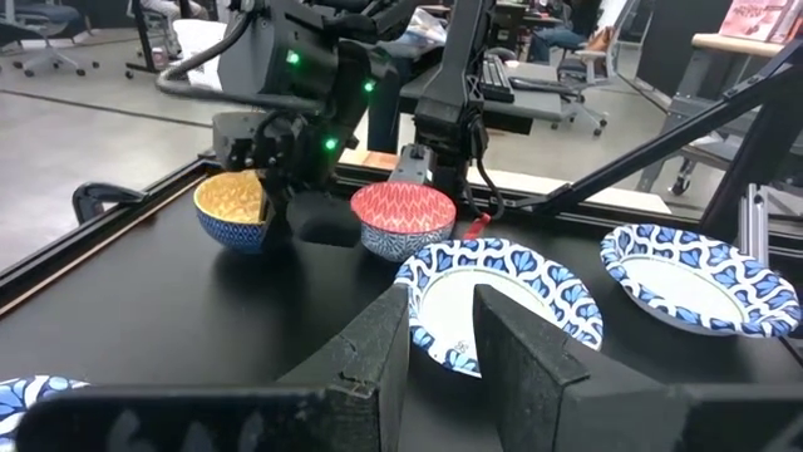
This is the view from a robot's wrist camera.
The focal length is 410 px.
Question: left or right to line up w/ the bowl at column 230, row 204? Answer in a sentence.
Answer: With the gripper as reference, the bowl at column 230, row 204 sits to the left.

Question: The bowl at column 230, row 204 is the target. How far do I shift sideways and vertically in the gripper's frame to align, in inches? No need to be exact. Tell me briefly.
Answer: Move the gripper 9 in left and 3 in down.

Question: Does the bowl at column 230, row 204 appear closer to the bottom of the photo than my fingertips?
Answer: No.

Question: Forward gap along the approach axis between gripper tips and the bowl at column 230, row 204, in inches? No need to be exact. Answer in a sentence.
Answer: The fingertips would draw level with the bowl at column 230, row 204 after a forward move of 14 in.

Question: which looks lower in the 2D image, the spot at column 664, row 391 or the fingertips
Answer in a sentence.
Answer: The spot at column 664, row 391 is lower in the 2D image.

